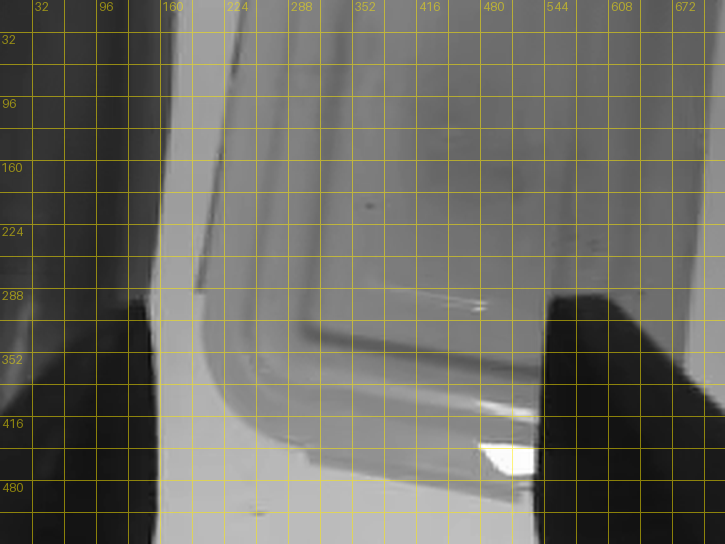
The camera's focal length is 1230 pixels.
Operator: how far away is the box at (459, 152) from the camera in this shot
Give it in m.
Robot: 0.267 metres
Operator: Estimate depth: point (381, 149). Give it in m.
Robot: 0.270 metres
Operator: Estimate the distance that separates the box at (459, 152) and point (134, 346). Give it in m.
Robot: 0.167 metres
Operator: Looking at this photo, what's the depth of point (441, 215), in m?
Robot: 0.267 metres
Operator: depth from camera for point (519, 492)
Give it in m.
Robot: 0.276 metres
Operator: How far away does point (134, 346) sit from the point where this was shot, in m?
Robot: 0.108 metres
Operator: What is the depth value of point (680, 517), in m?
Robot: 0.084 metres
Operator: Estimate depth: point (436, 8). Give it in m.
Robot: 0.269 metres
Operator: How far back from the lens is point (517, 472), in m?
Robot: 0.263 metres
